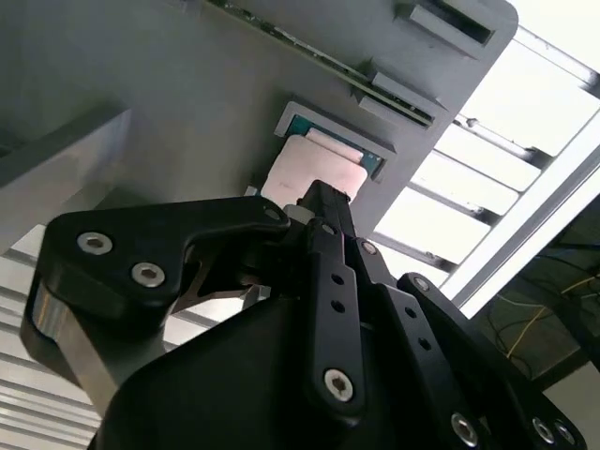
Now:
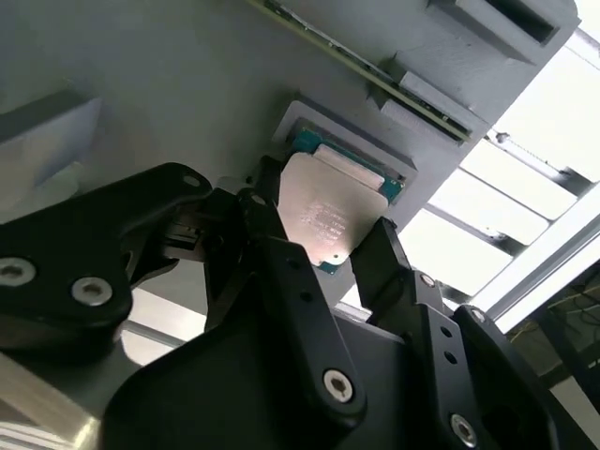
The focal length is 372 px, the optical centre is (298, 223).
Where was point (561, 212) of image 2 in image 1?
[528, 184]
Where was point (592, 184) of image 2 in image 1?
[553, 158]
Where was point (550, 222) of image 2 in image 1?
[520, 194]
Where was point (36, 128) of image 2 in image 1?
[86, 135]
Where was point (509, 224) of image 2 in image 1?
[485, 198]
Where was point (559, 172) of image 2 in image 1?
[524, 150]
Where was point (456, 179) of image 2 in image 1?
[434, 160]
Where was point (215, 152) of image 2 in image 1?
[226, 148]
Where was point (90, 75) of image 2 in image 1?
[122, 90]
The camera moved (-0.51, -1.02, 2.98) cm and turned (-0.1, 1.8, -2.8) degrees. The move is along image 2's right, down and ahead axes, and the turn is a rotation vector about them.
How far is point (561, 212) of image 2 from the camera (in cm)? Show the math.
Match in image 1: (528, 184)
Lens distortion: small
Corrected for the turn = (528, 184) rotated by (0.1, -1.8, 2.8) degrees = (514, 195)
Disparity in x = 514 - 561 = -47 px
Pixels from centre = 514 - 298 = 216 px
Depth = (focal length * move right - pixels from centre * move ahead) / disparity = (372 * (-0.51) - 216 * 2.98) / (-47) = (-189.72 - 643.68) / (-47) = -833.4 / (-47) = 17.7 cm
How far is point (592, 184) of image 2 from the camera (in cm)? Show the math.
Match in image 1: (553, 158)
Lens distortion: small
Corrected for the turn = (553, 158) rotated by (0.1, -1.8, 2.8) degrees = (539, 171)
Disparity in x = 539 - 592 = -53 px
Pixels from centre = 539 - 298 = 241 px
Depth = (focal length * move right - pixels from centre * move ahead) / disparity = (372 * (-0.51) - 241 * 2.98) / (-53) = (-189.72 - 718.18) / (-53) = -907.9 / (-53) = 17.1 cm
